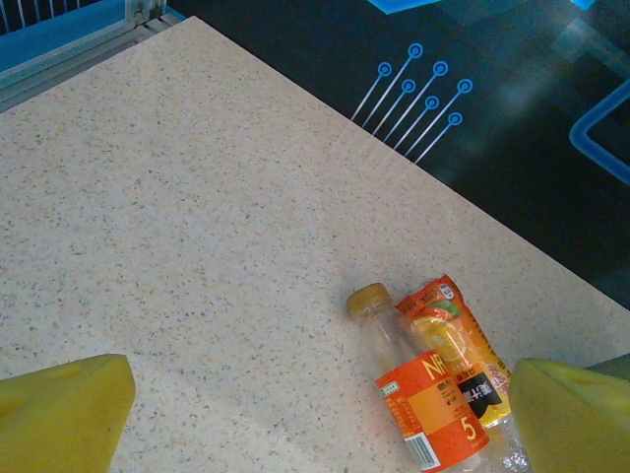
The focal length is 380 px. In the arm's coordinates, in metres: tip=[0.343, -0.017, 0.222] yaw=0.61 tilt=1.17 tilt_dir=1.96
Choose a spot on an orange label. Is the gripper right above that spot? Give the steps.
Orange label: pixel (443, 433)
Spot straight below the gripper: (174, 463)
Offset right in the image ≈ 0.176 m
Offset up in the image ≈ 0.025 m
Image right, in the arm's axes = (cos(yaw), sin(yaw)) = (cos(0.61), sin(0.61)) = (0.820, 0.573)
Image up, in the arm's axes = (-sin(yaw), cos(yaw)) = (-0.573, 0.820)
Move = offset right × image right + offset up × image up = 0.176 × (0.820, 0.573) + 0.025 × (-0.573, 0.820) = (0.130, 0.121) m
Target = tip + move = (0.343, -0.017) + (0.130, 0.121) = (0.473, 0.104) m
Distance to move = √(0.130² + 0.121²) = 0.178 m
Lined up (within 0.02 m)? 0.178 ≥ 0.02, so no
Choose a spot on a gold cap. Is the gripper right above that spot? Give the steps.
Gold cap: pixel (375, 293)
Spot straight below the gripper: (174, 463)
Offset right in the image ≈ 0.134 m
Offset up in the image ≈ 0.134 m
Image right, in the arm's axes = (cos(yaw), sin(yaw)) = (cos(0.61), sin(0.61)) = (0.820, 0.573)
Image up, in the arm's axes = (-sin(yaw), cos(yaw)) = (-0.573, 0.820)
Move = offset right × image right + offset up × image up = 0.134 × (0.820, 0.573) + 0.134 × (-0.573, 0.820) = (0.033, 0.187) m
Target = tip + move = (0.343, -0.017) + (0.033, 0.187) = (0.376, 0.170) m
Distance to move = √(0.033² + 0.187²) = 0.190 m
Lined up (within 0.02 m)? 0.190 ≥ 0.02, so no
